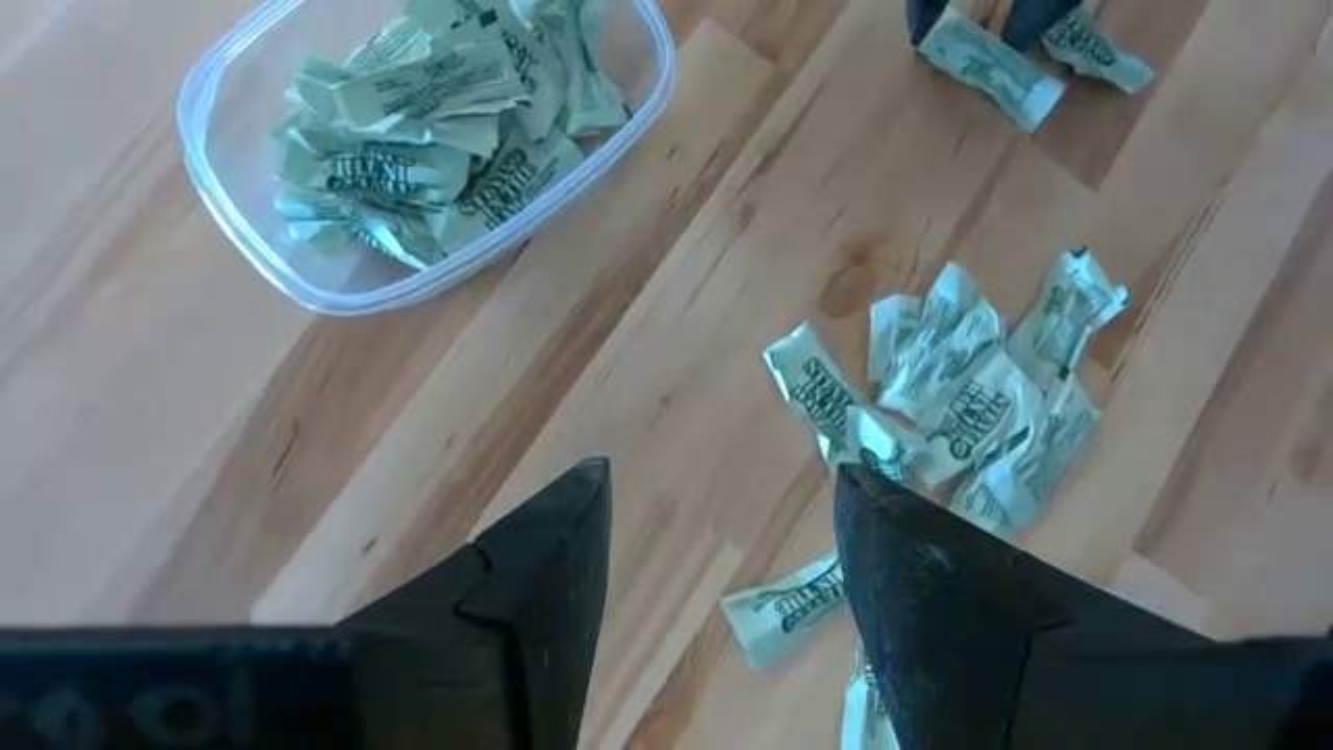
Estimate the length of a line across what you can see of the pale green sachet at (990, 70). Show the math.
Physical span ≈ 2.1 cm
Endpoints: (978, 88), (1007, 47)
Apparent span = √((1007 - 978)² + (88 - 47)²) = 50 px
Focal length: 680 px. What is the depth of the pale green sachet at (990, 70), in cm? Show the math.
Depth = focal length · physical span / apparent span = 680 · 2.1 / 50 = 28.6 cm
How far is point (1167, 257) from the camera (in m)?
0.289
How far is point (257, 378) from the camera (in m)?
0.233
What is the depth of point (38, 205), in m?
0.228
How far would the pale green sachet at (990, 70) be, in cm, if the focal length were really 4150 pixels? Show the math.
Depth = focal length · physical span / apparent span = 4150 · 2.1 / 50 = 174.3 cm
